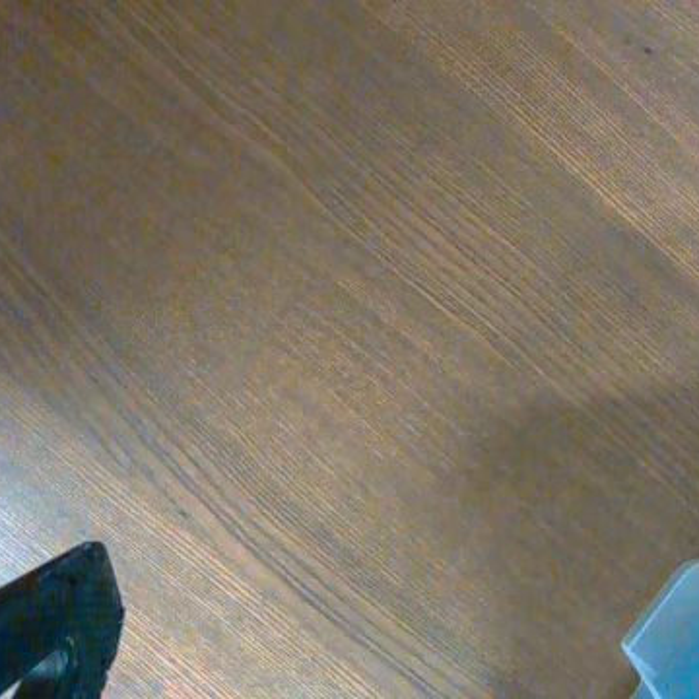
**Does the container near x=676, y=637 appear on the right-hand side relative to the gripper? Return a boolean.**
true

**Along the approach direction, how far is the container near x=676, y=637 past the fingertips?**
around 162 mm

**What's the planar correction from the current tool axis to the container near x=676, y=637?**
right: 132 mm / down: 212 mm

